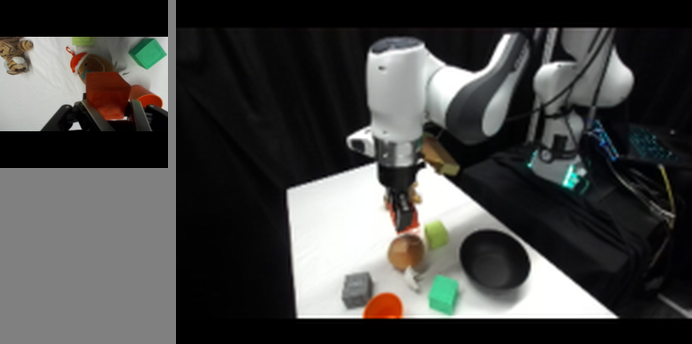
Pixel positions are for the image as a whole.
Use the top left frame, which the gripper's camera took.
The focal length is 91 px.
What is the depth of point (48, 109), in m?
0.40
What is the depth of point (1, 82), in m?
0.36
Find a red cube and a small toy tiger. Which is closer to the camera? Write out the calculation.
Red cube: pixel (106, 94), depth: about 11.2 cm
Small toy tiger: pixel (14, 54), depth: about 27.1 cm
Depths: 11.2 < 27.1
Closer: red cube
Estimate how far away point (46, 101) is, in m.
0.38
